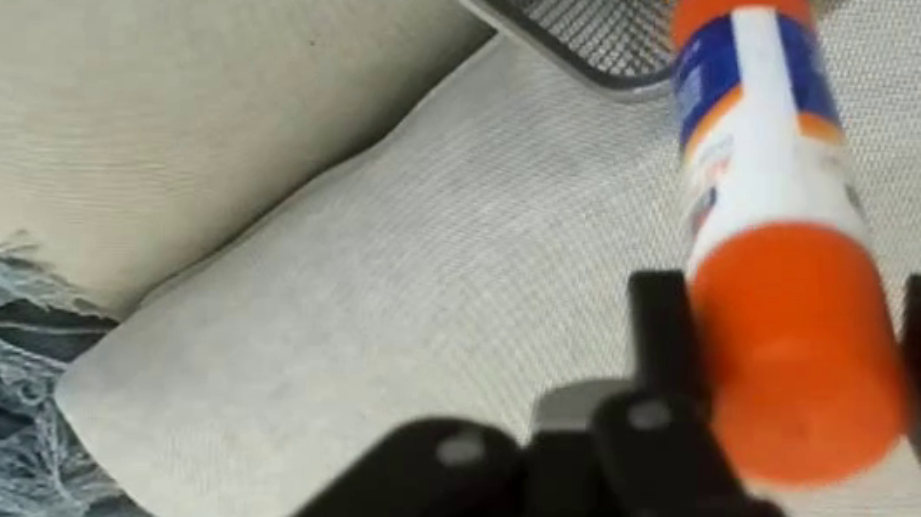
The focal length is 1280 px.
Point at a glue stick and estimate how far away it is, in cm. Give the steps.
Position in the image: (771, 161)
Edges: (691, 244), (862, 210)
Size in pixels = sqrt((862 - 691)**2 + (244 - 210)**2) = 174 px
Physical size ~ 2.5 cm
Distance from the camera = focal length * physical size / size in pixels = 1280 * 2.5 / 174 = 18.4 cm
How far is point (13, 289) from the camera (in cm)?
62.9
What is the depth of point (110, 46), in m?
0.472
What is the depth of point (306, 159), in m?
0.516
